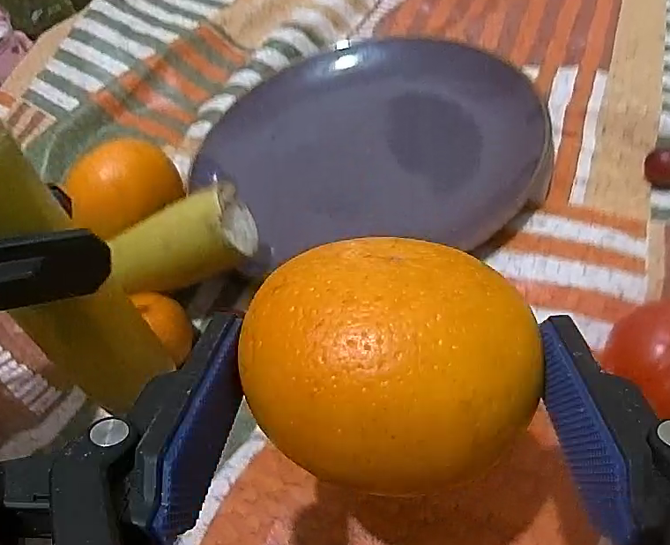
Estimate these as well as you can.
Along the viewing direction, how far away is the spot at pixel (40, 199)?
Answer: about 0.138 m
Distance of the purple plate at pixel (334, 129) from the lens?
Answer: about 0.311 m
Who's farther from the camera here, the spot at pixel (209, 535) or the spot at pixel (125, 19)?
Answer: the spot at pixel (125, 19)
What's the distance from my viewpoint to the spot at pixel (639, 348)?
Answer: about 0.160 m
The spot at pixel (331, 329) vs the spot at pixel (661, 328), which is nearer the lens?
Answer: the spot at pixel (331, 329)
